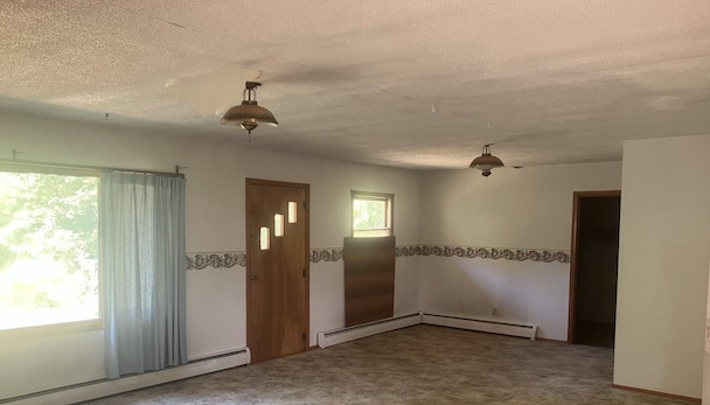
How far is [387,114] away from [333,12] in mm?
1900

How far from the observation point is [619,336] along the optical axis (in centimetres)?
480

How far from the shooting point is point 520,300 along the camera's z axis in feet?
23.6

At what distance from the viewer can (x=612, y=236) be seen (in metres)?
8.31

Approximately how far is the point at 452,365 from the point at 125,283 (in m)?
3.40

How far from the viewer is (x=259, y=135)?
4806mm

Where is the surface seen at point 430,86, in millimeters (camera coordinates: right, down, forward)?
(425, -653, 2933)

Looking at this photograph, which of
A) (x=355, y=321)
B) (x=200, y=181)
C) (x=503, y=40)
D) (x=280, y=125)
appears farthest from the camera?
(x=355, y=321)

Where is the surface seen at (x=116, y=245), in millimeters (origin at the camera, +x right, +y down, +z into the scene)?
(-2038, 369, 4394)

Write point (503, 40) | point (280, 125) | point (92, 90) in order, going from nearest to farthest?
1. point (503, 40)
2. point (92, 90)
3. point (280, 125)

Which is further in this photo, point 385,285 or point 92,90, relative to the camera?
point 385,285

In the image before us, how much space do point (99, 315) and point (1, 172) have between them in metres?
1.40

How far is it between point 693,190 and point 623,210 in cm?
57

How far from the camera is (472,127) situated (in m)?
4.25

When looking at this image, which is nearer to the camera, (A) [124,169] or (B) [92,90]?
(B) [92,90]

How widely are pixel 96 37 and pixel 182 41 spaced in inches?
14.2

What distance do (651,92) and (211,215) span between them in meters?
3.93

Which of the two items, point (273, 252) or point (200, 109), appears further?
point (273, 252)

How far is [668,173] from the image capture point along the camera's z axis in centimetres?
459

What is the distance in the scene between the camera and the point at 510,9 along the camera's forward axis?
183 centimetres

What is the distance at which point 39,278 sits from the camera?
4.07 m

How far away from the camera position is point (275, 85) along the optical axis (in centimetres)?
290

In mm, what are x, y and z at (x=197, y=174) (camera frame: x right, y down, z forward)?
(-1555, -277, 5109)
